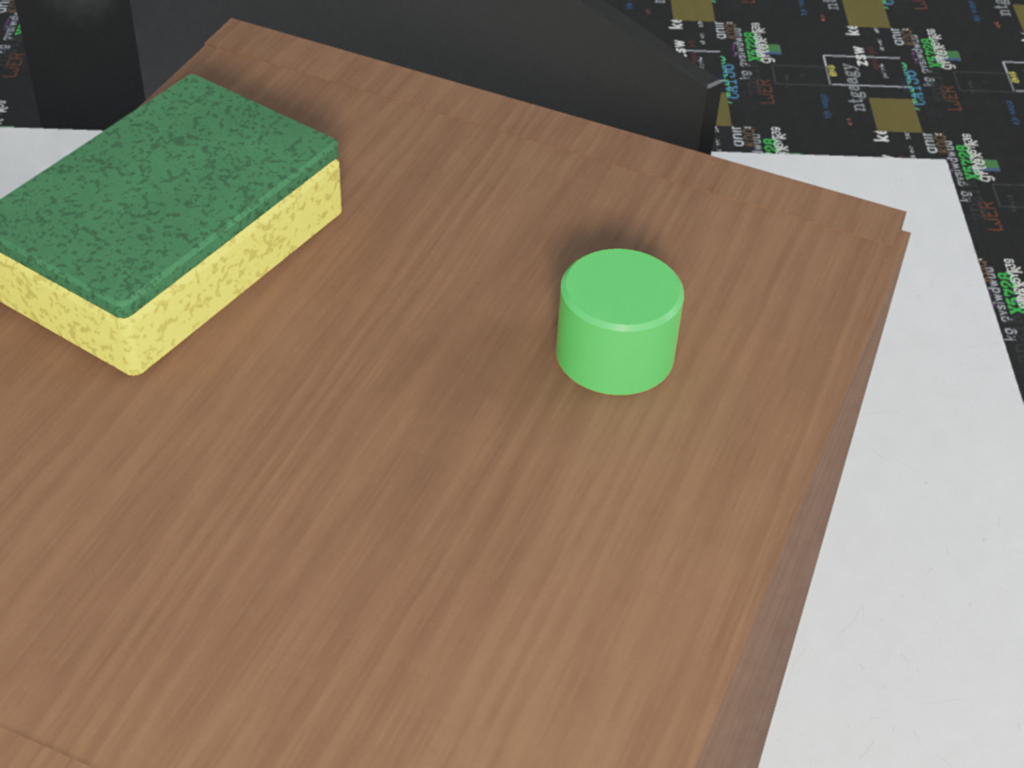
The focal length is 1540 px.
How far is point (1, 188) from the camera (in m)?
1.24
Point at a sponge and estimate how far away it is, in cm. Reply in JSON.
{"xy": [163, 220], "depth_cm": 40.7}
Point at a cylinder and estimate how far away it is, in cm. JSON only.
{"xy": [618, 321], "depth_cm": 38.9}
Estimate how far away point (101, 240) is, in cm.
40.1
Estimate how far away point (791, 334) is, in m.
0.42
